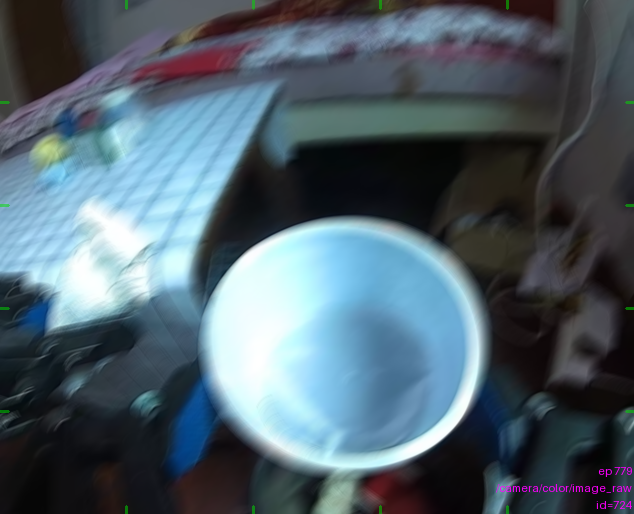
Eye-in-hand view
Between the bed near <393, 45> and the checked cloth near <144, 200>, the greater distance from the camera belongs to the bed.
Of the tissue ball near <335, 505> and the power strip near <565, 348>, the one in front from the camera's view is the tissue ball.
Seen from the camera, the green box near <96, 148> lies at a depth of 0.40 meters.
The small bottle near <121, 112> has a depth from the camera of 0.45 meters.
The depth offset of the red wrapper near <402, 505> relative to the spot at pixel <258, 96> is -0.17 meters.
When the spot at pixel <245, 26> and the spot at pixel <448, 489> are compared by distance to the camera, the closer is the spot at pixel <448, 489>.
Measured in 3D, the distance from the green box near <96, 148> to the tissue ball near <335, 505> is 0.62 meters.
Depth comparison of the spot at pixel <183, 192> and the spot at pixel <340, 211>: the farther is the spot at pixel <340, 211>.
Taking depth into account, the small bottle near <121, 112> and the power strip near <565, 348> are 0.88 meters apart.
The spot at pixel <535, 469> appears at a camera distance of 0.05 meters.
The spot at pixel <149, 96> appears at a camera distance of 0.68 meters.
